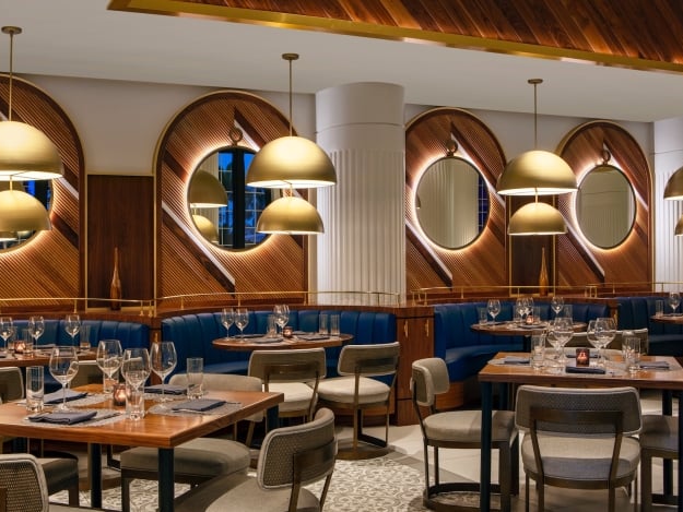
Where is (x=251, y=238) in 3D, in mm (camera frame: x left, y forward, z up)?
(902, 8444, 176)

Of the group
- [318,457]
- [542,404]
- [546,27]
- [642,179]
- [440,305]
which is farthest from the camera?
[642,179]

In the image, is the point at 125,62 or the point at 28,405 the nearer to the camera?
the point at 28,405

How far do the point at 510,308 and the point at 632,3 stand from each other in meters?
3.14

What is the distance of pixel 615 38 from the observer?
6.91 meters

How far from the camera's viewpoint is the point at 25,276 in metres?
7.45

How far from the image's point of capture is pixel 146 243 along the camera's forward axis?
7913mm

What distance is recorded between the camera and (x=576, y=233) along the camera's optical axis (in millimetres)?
10238

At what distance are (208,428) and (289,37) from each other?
392cm

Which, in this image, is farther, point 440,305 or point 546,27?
point 440,305

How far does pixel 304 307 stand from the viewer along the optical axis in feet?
24.8

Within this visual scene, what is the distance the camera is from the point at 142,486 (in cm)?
508

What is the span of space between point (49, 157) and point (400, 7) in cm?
292

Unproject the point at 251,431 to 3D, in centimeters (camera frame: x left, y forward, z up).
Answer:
(56, 528, -111)

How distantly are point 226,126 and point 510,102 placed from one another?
3.01 meters

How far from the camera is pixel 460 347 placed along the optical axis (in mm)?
8198

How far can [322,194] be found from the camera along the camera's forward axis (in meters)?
8.32

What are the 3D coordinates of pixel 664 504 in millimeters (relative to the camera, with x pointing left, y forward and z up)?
(-1738, 4586, -1340)

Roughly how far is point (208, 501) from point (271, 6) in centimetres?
366

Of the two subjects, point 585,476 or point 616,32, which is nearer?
point 585,476

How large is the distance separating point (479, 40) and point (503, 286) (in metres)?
3.92

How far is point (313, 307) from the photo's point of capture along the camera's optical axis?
24.8 feet

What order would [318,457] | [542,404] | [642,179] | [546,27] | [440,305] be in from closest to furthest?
[318,457] < [542,404] < [546,27] < [440,305] < [642,179]
